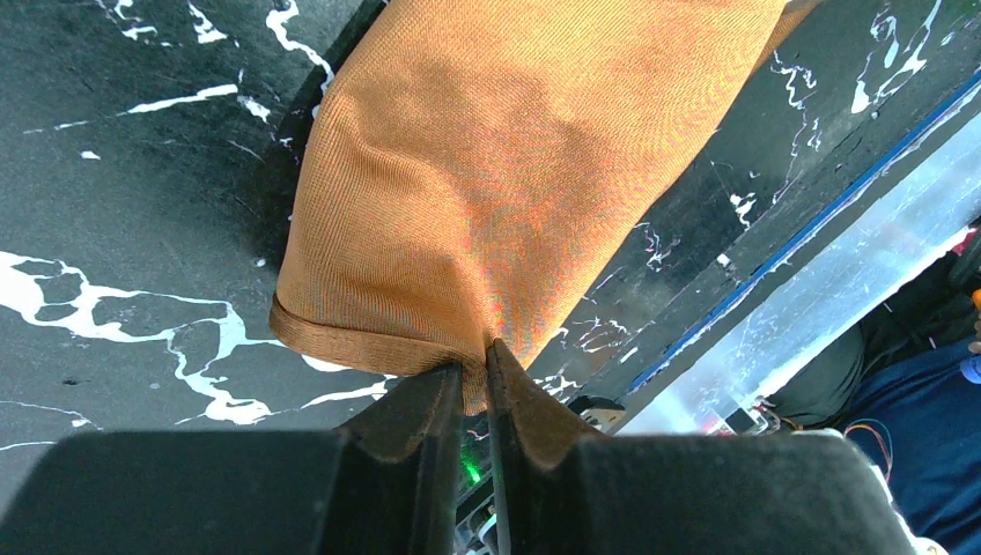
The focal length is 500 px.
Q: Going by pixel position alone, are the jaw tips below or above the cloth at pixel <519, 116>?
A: The jaw tips appear below the cloth at pixel <519, 116> in the picture.
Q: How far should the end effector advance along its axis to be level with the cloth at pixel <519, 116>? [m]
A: 0.016 m or so.
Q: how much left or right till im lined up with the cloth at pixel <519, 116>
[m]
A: 0.011 m to the right, approximately.
